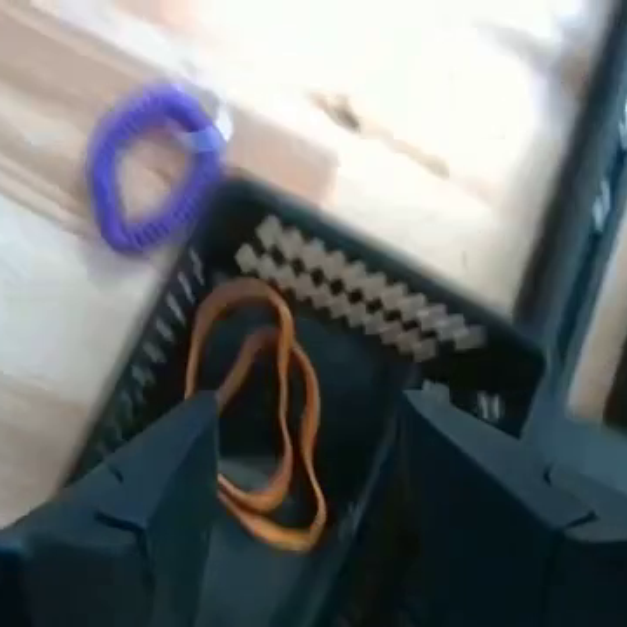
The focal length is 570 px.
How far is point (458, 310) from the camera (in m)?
0.168
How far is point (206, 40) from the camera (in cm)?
20.6
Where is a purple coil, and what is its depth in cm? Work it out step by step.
Position in the image: (162, 107)
Opposite edges: (93, 201), (214, 128)
Apparent span = sqrt((214 - 93)^2 + (201 - 128)^2) = 141 px
Actual span: about 4.9 cm
Depth = focal length * actual span / apparent span = 570 * 4.9 / 141 = 19.8 cm
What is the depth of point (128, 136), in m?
0.194
